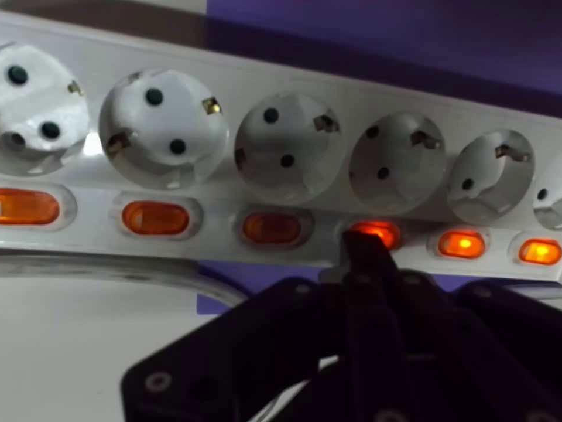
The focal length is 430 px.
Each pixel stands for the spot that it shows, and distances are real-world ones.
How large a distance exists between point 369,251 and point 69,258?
0.397 ft

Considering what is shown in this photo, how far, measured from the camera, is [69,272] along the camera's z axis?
175mm

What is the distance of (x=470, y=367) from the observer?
0.275ft

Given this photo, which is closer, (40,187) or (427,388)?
(427,388)

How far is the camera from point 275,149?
0.166 m

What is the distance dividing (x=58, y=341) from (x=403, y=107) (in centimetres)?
18.2

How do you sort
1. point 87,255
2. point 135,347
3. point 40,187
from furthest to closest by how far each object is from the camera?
1. point 135,347
2. point 87,255
3. point 40,187

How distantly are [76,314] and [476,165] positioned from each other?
19.2 centimetres

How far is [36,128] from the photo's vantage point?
0.145 metres

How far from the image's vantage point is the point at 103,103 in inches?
5.18

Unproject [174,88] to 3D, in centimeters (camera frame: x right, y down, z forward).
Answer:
(-3.7, -4.2, 14.9)

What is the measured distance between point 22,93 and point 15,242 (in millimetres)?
49

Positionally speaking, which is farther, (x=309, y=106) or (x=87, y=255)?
(x=87, y=255)

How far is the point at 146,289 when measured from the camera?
20.0 centimetres

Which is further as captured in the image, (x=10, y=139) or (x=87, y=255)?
(x=87, y=255)

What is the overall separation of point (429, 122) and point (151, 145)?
102 mm

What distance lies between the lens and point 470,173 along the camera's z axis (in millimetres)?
189

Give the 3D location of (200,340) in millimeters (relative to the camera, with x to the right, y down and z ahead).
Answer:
(-18, 29, 97)

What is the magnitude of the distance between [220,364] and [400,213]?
0.338 ft

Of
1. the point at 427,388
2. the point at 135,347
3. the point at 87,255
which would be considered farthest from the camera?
the point at 135,347

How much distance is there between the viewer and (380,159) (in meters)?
0.177

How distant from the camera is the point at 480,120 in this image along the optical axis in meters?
0.159

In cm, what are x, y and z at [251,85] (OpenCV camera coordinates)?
(-0.9, -4.0, 13.8)
